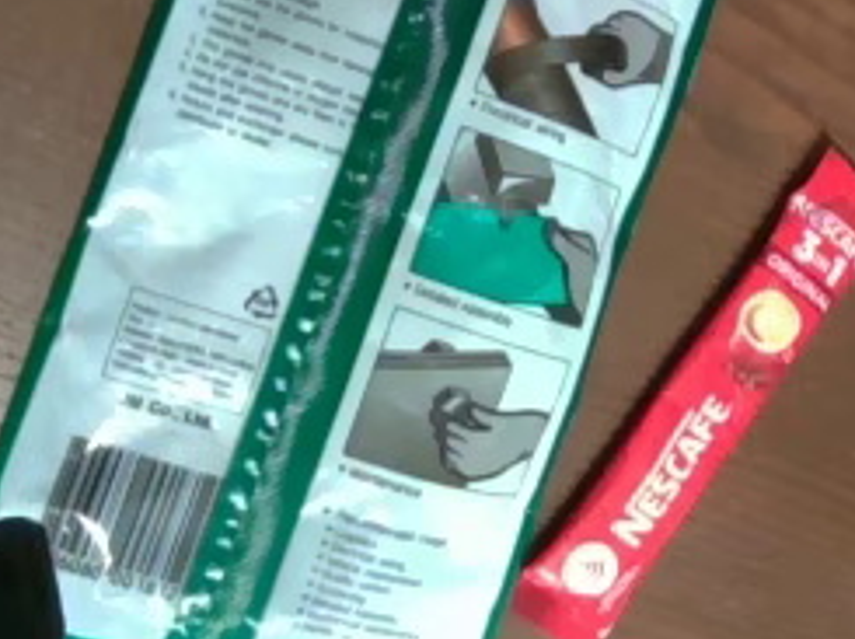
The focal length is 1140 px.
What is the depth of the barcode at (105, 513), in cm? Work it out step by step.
Actual size ≈ 3.5 cm
Edges: (51, 497), (195, 540)
Size in pixels = √((195 − 51)² + (540 − 497)²) = 150 px
Depth = focal length × actual size ÷ size in pixels = 1140 × 3.5 ÷ 150 = 26.6 cm
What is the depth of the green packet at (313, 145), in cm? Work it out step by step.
Actual size ≈ 13.1 cm
Edges: (135, 83), (623, 253)
Size in pixels = √((623 − 135)² + (253 − 83)²) = 517 px
Depth = focal length × actual size ÷ size in pixels = 1140 × 13.1 ÷ 517 = 28.9 cm
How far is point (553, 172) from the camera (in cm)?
28.8
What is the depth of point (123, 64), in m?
0.276
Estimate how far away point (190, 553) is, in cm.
27.1
